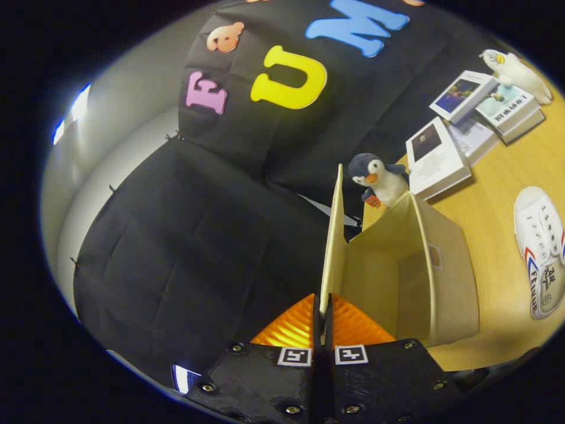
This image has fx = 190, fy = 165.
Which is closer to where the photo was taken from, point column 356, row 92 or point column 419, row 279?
Point column 419, row 279
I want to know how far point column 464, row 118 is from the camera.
Roughly 9.6 inches
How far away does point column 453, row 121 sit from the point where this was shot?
Roughly 10.6 inches
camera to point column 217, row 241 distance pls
Roughly 35.6 inches
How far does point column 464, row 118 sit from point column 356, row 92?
Roughly 17.6 inches
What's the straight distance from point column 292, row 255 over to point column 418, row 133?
Roughly 33.4 inches
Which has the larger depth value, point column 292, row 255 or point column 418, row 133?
Point column 292, row 255
